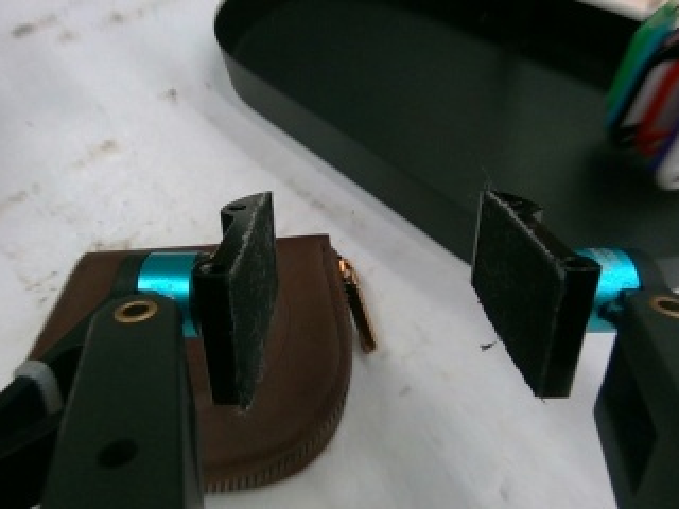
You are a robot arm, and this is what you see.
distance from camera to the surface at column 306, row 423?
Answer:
about 13.3 cm
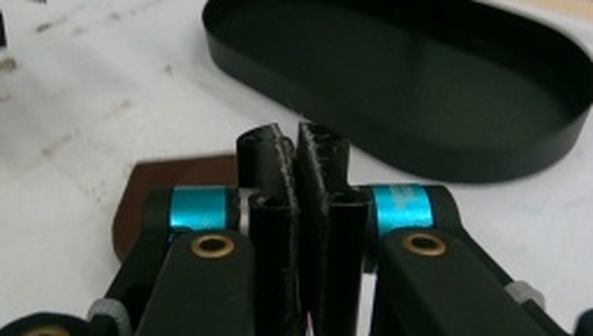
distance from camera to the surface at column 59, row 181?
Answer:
about 31.9 cm
